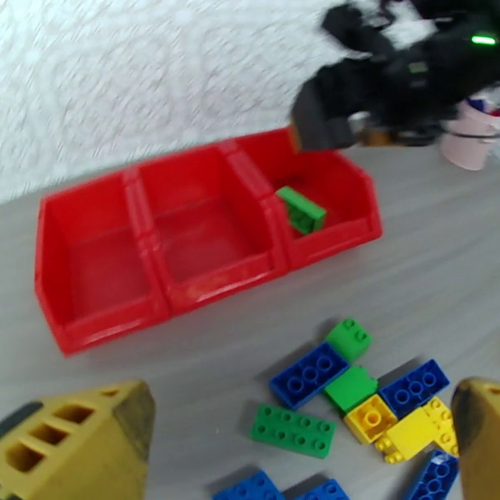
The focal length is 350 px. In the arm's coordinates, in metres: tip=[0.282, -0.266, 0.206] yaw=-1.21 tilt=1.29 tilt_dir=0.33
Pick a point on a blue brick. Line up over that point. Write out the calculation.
Blue brick: at (307, 376)
Spot straight below the gripper: (272, 476)
Gap right in the image ~ 0.028 m
Gap up in the image ~ 0.092 m
Image right, in the arm's axes = (cos(yaw), sin(yaw)) = (cos(-1.21), sin(-1.21)) = (0.353, -0.936)
Image up, in the arm's axes = (-sin(yaw), cos(yaw)) = (0.936, 0.353)
Move = gap right * image right + gap up * image up = 0.028 * (0.353, -0.936) + 0.092 * (0.936, 0.353) = (0.096, 0.006) m
Target = tip + move = (0.282, -0.266) + (0.096, 0.006) = (0.378, -0.260) m
Length of the move = sqrt(0.096**2 + 0.006**2) = 0.096 m
Lined up already (within 0.02 m)? 0.096 >= 0.02, so no
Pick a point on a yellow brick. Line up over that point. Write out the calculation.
Yellow brick: at (367, 420)
Spot straight below the gripper: (272, 476)
Gap right in the image ~ 0.075 m
Gap up in the image ~ 0.045 m
Image right, in the arm's axes = (cos(yaw), sin(yaw)) = (cos(-1.21), sin(-1.21)) = (0.353, -0.936)
Image up, in the arm's axes = (-sin(yaw), cos(yaw)) = (0.936, 0.353)
Move = gap right * image right + gap up * image up = 0.075 * (0.353, -0.936) + 0.045 * (0.936, 0.353) = (0.069, -0.054) m
Target = tip + move = (0.282, -0.266) + (0.069, -0.054) = (0.351, -0.320) m
Length of the move = sqrt(0.069**2 + (-0.054)**2) = 0.088 m
Lined up already (within 0.02 m)? 0.088 >= 0.02, so no
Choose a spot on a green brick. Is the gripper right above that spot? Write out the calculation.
Green brick: at (280, 428)
Spot straight below the gripper: (272, 476)
Gap right in the image ~ 0.005 m
Gap up in the image ~ 0.041 m
Image right, in the arm's axes = (cos(yaw), sin(yaw)) = (cos(-1.21), sin(-1.21)) = (0.353, -0.936)
Image up, in the arm's axes = (-sin(yaw), cos(yaw)) = (0.936, 0.353)
Move = gap right * image right + gap up * image up = 0.005 * (0.353, -0.936) + 0.041 * (0.936, 0.353) = (0.040, 0.010) m
Target = tip + move = (0.282, -0.266) + (0.040, 0.010) = (0.322, -0.256) m
Length of the move = sqrt(0.040**2 + 0.010**2) = 0.041 m
Lined up (within 0.02 m)? 0.041 >= 0.02, so no
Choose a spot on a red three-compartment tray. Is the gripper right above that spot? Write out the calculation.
Red three-compartment tray: at (143, 243)
Spot straight below the gripper: (272, 476)
Gap right in the image ~ -0.123 m
Gap up in the image ~ 0.169 m
Image right, in the arm's axes = (cos(yaw), sin(yaw)) = (cos(-1.21), sin(-1.21)) = (0.353, -0.936)
Image up, in the arm's axes = (-sin(yaw), cos(yaw)) = (0.936, 0.353)
Move = gap right * image right + gap up * image up = -0.123 * (0.353, -0.936) + 0.169 * (0.936, 0.353) = (0.115, 0.175) m
Target = tip + move = (0.282, -0.266) + (0.115, 0.175) = (0.397, -0.091) m
Length of the move = sqrt(0.115**2 + 0.175**2) = 0.209 m
Lined up (within 0.02 m)? 0.209 >= 0.02, so no
